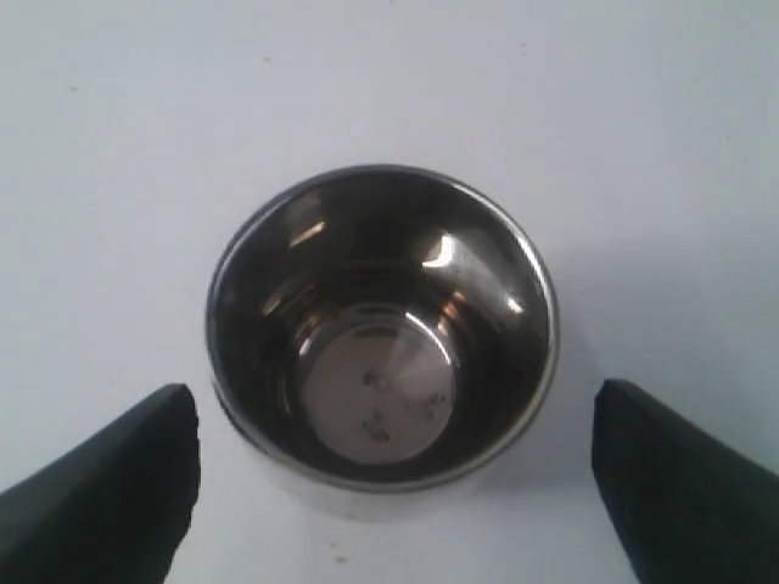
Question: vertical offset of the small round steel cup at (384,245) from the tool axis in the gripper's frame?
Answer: 2.2 centimeters up

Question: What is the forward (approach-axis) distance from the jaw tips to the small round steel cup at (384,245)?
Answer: approx. 4.6 centimeters

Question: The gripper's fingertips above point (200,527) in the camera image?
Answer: yes

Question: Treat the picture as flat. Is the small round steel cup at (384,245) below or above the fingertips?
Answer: above

